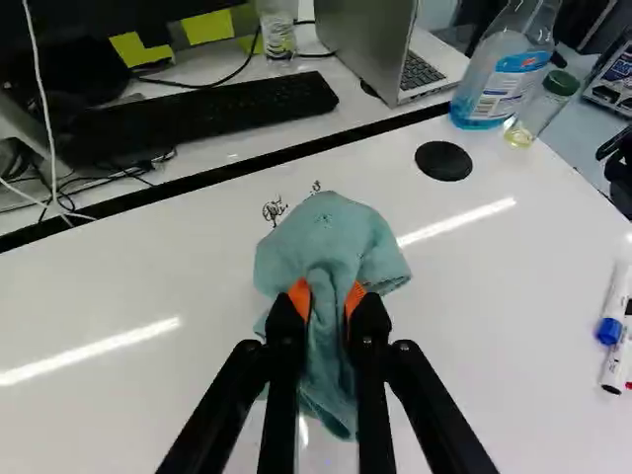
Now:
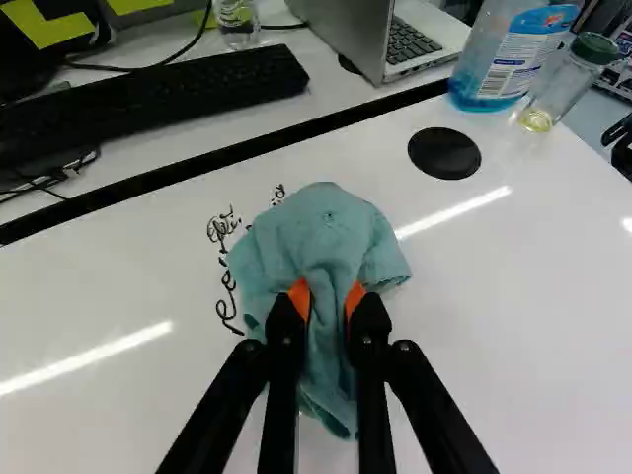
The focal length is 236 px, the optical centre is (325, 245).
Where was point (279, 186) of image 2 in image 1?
[316, 181]
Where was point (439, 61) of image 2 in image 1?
[443, 88]
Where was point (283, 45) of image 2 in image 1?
[317, 72]
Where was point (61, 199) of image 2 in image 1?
[149, 186]
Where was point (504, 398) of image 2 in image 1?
[479, 336]
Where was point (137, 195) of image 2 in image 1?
[204, 185]
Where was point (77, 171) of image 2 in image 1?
[160, 165]
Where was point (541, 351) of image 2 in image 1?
[510, 306]
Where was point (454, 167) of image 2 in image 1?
[451, 173]
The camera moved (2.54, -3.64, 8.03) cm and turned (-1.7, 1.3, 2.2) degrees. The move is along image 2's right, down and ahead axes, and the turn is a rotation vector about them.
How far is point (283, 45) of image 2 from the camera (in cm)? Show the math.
In image 1: (317, 72)
Lens distortion: small
Corrected for the turn = (317, 72) rotated by (1.7, -1.3, -2.2) degrees = (304, 61)
Parallax in x = 304 - 283 = 21 px
Pixels from centre = 304 - 325 = -21 px
Depth = (focal length × move right - pixels from centre × move ahead) / parallax = (236 × 2.54 - (-21) × 8.03) / 21 = (599.44 - (-168.63)) / 21 = 768.07 / 21 = 36.6 cm
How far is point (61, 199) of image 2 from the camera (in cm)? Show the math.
In image 1: (149, 186)
Lens distortion: too large to triangulate
Estimated depth ≈ 26.4 cm
